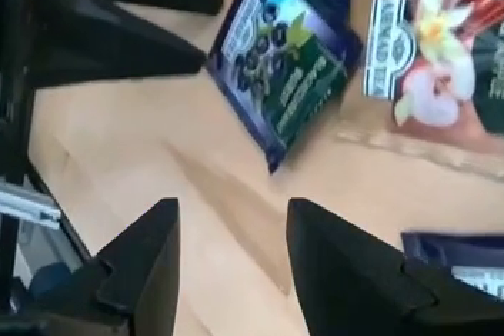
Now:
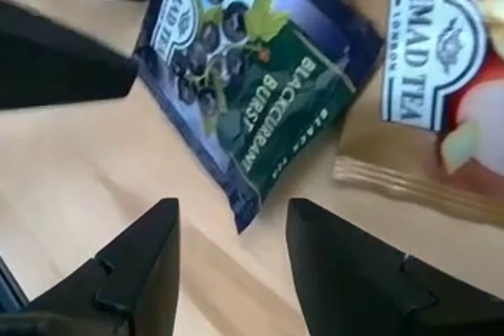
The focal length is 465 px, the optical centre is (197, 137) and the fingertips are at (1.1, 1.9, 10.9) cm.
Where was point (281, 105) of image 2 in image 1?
[304, 88]
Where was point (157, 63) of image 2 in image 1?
[224, 63]
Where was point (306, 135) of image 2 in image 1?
[317, 106]
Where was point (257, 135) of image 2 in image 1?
[288, 108]
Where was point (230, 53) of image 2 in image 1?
[274, 55]
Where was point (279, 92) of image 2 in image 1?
[303, 80]
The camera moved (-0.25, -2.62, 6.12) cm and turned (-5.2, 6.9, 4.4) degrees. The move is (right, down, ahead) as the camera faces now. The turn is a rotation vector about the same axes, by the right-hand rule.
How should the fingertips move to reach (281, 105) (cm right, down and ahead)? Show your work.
Match in image 1: (304, 88)
Lens distortion: small
Corrected for the turn = (304, 88) rotated by (5.2, -6.9, -4.4) degrees = (242, 40)
Parallax in y = 40 − 105 = -65 px
Pixels from centre = 40 − 137 = -97 px
Depth = (focal length × move down − pixels from centre × move ahead) / parallax = (465 × (-2.62) − (-97) × 6.12) / (-65) = (-1218.3 − (-593.64)) / (-65) = -624.66 / (-65) = 9.6 cm
Right of the camera = (x − centre x) × depth / focal length = (281 − 197) × 9.6 / 465 = 1.7 cm
Down from the camera = (y − centre y) × depth / focal length = (105 − 137) × 9.6 / 465 = -0.7 cm
From the fingertips = (right, down, depth) − fingertips = (1.7, -0.7, 9.6) − (1.1, 1.9, 10.9) = (0.6, -2.6, -1.3) cm
Would closing now pinch that exact spot? no
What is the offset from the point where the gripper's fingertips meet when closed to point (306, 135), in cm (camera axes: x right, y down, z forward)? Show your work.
Match in image 1: (317, 106)
Lens distortion: small
Corrected for the turn = (317, 106) rotated by (5.2, -6.9, -4.4) degrees = (256, 58)
Parallax in y = 58 − 135 = -77 px
Pixels from centre = 58 − 137 = -79 px
Depth = (focal length × move down − pixels from centre × move ahead) / parallax = (465 × (-2.62) − (-79) × 6.12) / (-77) = (-1218.3 − (-483.48)) / (-77) = -734.82 / (-77) = 9.5 cm
Right of the camera = (x − centre x) × depth / focal length = (306 − 197) × 9.5 / 465 = 2.2 cm
Down from the camera = (y − centre y) × depth / focal length = (135 − 137) × 9.5 / 465 = 0.0 cm
From the fingertips = (right, down, depth) − fingertips = (2.2, 0.0, 9.5) − (1.1, 1.9, 10.9) = (1.1, -1.9, -1.4) cm
Would closing now pinch that exact spot? no
